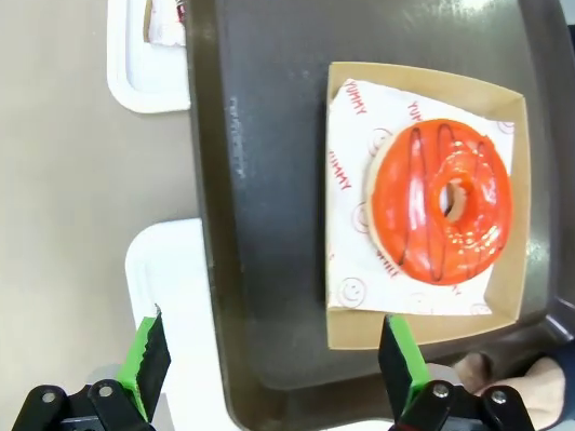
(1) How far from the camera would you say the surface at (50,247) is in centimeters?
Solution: The depth at the surface at (50,247) is 36.9 centimetres.
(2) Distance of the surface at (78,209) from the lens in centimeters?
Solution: The surface at (78,209) is at a depth of 37.3 centimetres.
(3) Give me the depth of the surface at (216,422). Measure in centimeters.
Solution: The surface at (216,422) appears at a camera distance of 41.1 centimetres.
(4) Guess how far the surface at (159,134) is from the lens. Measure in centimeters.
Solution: The camera's distance to the surface at (159,134) comes out to 38.5 centimetres.
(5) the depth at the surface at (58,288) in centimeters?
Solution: From where the picture was taken, the surface at (58,288) is about 37.4 centimetres away.
